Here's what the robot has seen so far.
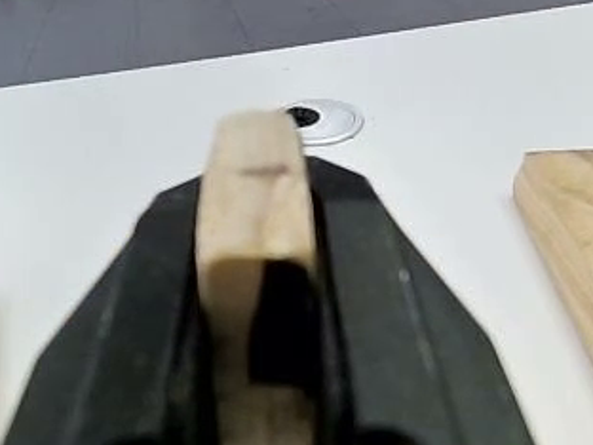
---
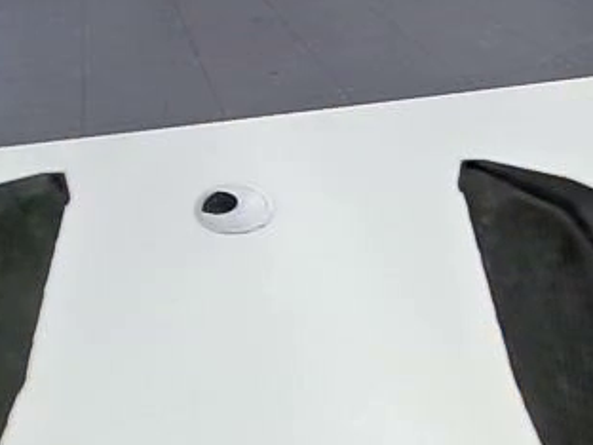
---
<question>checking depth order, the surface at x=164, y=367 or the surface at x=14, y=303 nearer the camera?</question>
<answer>surface at x=14, y=303</answer>
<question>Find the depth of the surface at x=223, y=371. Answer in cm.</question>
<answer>33.0</answer>
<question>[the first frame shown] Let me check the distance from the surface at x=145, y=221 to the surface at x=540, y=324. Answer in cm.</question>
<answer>18.7</answer>
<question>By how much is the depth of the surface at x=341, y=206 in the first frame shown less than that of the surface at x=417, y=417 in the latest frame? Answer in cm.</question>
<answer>24.7</answer>
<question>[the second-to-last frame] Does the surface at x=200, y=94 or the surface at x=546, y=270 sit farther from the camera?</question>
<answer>surface at x=200, y=94</answer>
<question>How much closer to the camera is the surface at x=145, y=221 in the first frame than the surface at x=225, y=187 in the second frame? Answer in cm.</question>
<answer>39.1</answer>
